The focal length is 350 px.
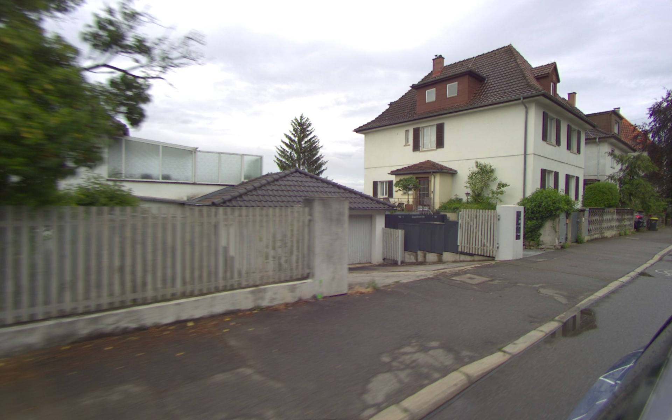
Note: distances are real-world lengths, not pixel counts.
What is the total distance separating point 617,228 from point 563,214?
355 inches

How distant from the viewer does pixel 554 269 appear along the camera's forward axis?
831cm

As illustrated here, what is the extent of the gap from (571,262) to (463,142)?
13343mm

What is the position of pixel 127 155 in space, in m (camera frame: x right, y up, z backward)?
(-9.03, 2.17, -15.41)

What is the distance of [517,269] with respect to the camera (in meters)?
8.13

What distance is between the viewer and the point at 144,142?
15856mm

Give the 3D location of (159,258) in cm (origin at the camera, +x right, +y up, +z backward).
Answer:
(-201, -58, -404)

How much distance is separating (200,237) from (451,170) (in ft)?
64.2

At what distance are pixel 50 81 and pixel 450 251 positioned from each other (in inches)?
442

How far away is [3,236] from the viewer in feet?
9.81

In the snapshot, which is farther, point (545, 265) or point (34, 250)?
point (545, 265)

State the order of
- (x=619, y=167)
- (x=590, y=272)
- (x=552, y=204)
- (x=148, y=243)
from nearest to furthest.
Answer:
(x=148, y=243) → (x=590, y=272) → (x=552, y=204) → (x=619, y=167)

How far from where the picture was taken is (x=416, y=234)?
13304 millimetres

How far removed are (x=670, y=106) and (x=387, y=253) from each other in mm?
39316

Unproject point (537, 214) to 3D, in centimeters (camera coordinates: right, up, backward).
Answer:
(767, -31, -1294)

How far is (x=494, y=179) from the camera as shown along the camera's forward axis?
20012 mm

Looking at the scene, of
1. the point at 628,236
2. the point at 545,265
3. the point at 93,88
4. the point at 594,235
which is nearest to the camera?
the point at 93,88

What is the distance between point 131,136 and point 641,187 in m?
33.8

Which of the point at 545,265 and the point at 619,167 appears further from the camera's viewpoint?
the point at 619,167

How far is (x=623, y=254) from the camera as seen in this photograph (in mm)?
11265

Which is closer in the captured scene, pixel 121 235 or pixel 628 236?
pixel 121 235

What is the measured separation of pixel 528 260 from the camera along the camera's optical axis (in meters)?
9.40

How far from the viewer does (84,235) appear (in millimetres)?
3346
